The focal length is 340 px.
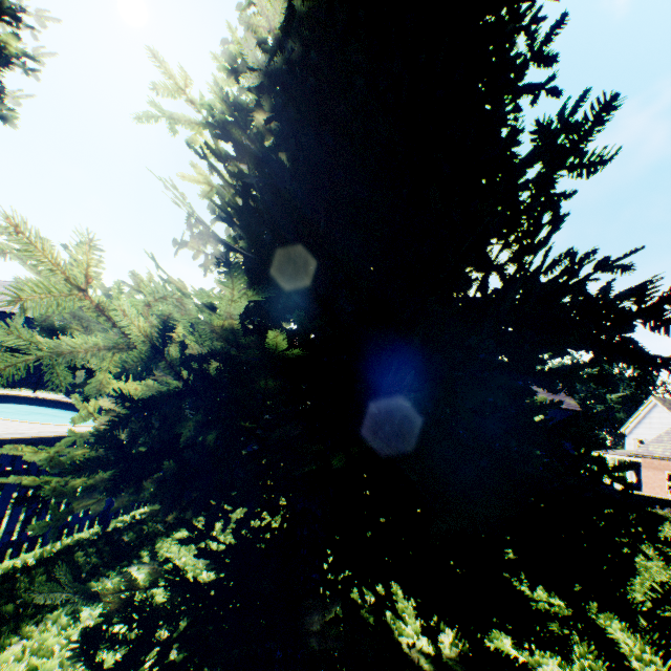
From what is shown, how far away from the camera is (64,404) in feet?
84.3

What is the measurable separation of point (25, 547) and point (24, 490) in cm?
117

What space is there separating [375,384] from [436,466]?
715 mm

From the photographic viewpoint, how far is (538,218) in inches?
60.6

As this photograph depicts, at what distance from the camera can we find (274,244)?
308cm

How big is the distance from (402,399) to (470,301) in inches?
33.3

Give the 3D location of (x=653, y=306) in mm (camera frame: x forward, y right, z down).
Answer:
(1854, 1759, -159)

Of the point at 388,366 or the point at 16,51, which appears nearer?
the point at 388,366

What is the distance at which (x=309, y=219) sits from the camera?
2.73m

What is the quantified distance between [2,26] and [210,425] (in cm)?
862

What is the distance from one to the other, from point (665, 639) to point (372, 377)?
195 cm

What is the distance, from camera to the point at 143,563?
1894mm

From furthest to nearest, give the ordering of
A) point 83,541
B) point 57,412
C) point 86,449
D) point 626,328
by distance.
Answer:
point 57,412, point 83,541, point 86,449, point 626,328

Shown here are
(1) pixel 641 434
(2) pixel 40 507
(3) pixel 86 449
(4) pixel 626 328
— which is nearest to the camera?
(4) pixel 626 328

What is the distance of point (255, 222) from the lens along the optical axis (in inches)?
130

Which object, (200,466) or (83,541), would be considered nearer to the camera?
(200,466)

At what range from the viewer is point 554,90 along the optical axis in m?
3.19

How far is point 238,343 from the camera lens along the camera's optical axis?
1.89 meters

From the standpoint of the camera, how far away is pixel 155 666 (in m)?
1.67

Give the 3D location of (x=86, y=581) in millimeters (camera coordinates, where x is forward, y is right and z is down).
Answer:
(3869, -2872, 2835)

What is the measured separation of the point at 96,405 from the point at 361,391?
112 inches

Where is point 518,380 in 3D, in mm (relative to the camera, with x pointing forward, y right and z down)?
(2230, 1216, 296)

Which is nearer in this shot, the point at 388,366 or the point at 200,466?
the point at 200,466
